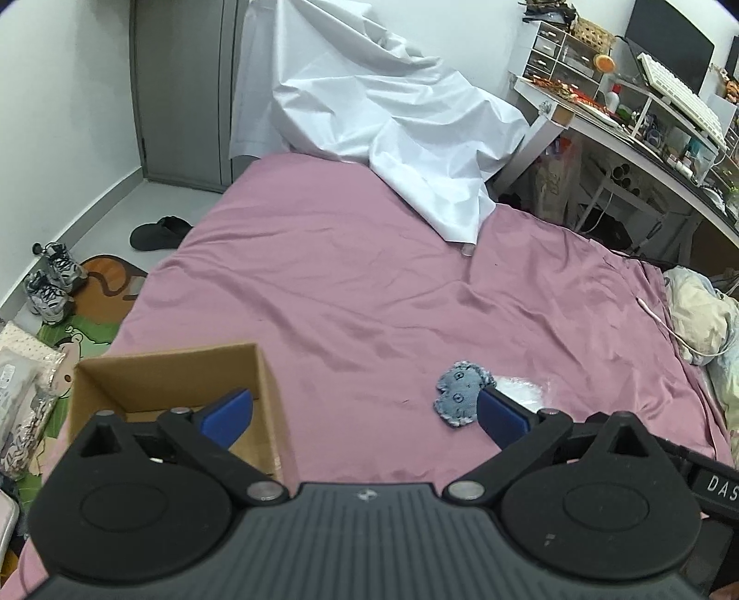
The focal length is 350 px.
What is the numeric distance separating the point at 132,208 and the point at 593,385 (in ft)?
5.134

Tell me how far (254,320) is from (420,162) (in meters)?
0.478

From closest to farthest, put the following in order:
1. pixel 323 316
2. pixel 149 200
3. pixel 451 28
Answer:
pixel 323 316 → pixel 451 28 → pixel 149 200

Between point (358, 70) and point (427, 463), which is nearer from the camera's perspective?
point (427, 463)

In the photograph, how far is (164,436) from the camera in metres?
0.075

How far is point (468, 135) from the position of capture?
0.641 metres

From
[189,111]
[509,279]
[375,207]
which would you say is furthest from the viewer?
[189,111]

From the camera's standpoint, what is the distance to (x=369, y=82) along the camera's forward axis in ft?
2.172

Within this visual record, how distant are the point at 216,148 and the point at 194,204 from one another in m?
0.242

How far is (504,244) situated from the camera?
511mm

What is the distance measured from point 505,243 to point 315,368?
36.5 cm

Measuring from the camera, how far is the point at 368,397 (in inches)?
12.43

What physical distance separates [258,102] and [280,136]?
10.5 centimetres

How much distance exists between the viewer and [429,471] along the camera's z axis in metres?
0.274

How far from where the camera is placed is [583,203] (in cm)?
86.6

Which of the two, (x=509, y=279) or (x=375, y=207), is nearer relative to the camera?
(x=509, y=279)

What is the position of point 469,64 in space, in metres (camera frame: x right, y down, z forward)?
(0.300, -0.704, 0.781)

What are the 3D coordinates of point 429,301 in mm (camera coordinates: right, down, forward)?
(76, -7, 408)

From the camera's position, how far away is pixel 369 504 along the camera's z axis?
0.053m

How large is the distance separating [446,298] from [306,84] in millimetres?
483

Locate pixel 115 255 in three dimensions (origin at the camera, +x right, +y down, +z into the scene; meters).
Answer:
(-0.880, -0.185, 0.965)

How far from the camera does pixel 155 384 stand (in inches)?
9.20
